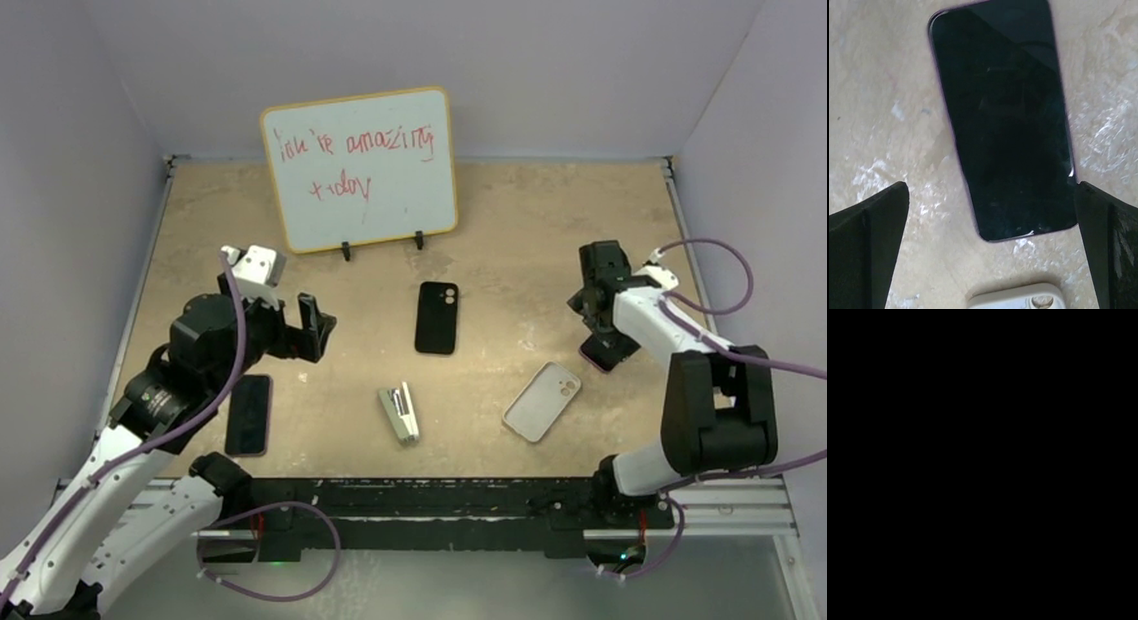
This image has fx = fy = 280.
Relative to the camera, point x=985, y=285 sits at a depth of 208 mm.
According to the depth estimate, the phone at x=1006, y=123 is 174 mm from the camera.
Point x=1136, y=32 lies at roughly 160 mm from the camera.
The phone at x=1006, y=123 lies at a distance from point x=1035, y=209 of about 59 mm.
